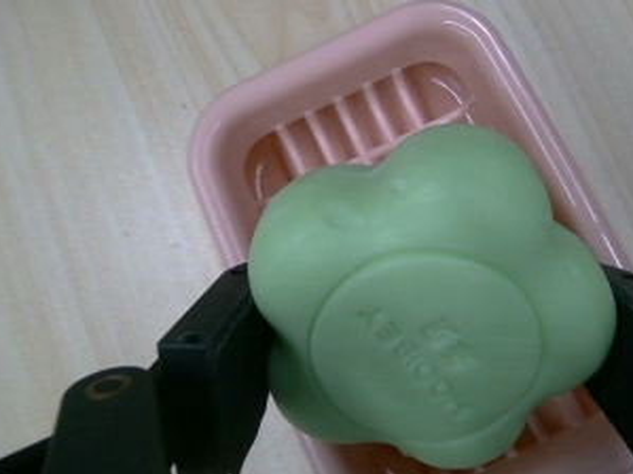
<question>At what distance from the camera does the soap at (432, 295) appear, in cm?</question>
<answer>The camera is 6.5 centimeters from the soap at (432, 295).</answer>
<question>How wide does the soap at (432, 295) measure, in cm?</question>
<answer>5.7 centimeters wide.</answer>
